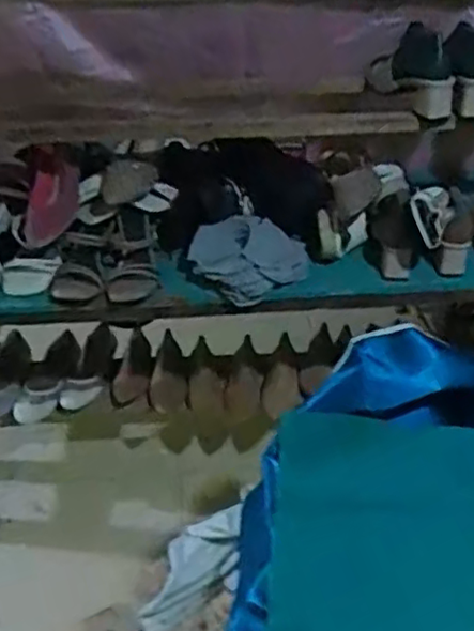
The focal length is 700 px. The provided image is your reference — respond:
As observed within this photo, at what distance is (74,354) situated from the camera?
159.2 cm

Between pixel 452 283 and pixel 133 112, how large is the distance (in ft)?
2.04

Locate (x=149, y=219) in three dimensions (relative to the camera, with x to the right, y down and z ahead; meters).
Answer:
(-0.157, -0.172, 1.285)

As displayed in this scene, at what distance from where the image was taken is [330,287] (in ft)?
3.94

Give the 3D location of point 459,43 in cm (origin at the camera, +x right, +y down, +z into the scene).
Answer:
(35.2, -43.0, 112.3)

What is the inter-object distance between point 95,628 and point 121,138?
3.029ft

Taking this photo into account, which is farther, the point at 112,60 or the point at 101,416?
the point at 101,416

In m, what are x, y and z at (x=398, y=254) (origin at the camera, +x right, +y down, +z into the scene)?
(0.277, -0.105, 1.203)

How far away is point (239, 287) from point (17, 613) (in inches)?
31.50

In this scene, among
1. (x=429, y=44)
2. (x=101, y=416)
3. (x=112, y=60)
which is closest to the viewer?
(x=429, y=44)

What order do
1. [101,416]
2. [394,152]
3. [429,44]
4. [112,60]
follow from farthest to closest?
[101,416] → [394,152] → [112,60] → [429,44]

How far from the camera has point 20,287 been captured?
1239 millimetres

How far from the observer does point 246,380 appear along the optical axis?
59.05 inches

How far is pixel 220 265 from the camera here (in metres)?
1.19

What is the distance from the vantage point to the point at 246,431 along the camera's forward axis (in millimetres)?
1704

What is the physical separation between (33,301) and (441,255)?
68.3cm

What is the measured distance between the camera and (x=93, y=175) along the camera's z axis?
124.0 cm

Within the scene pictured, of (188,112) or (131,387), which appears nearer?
(188,112)

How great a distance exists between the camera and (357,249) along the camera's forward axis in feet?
4.00

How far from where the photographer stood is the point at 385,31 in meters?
1.36

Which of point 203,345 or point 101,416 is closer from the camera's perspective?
point 203,345

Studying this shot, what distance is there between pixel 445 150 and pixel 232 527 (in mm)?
966

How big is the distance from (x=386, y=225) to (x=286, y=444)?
49.5cm
